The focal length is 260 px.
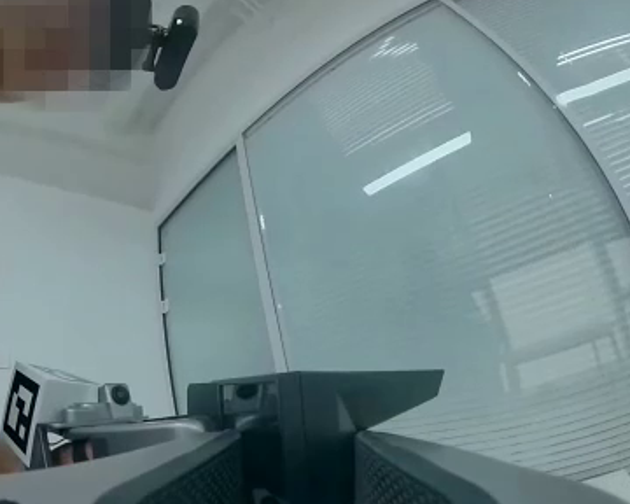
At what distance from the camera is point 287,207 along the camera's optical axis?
3.381 feet

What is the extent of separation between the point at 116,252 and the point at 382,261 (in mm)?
1556

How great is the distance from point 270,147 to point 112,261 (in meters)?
1.152

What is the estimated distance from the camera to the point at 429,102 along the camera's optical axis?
79.2 cm

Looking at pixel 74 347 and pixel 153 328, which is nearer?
pixel 74 347

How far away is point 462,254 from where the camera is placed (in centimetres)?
65.4

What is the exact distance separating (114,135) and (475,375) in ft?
8.909

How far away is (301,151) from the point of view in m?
1.055

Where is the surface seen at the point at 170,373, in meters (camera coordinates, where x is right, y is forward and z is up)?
(-0.854, 1.316, -0.696)

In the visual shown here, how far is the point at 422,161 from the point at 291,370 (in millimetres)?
793

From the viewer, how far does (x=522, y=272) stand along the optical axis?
561 millimetres

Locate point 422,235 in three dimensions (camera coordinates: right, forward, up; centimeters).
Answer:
(30.0, 72.6, 5.2)

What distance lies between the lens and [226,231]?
48.48 inches

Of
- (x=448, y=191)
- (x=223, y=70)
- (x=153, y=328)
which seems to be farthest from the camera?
(x=223, y=70)

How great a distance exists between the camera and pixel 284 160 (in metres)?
1.098

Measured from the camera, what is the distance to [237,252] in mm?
1154

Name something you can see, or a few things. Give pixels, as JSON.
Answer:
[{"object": "telephone", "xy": [310, 427]}]

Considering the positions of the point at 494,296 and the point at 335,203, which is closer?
the point at 494,296
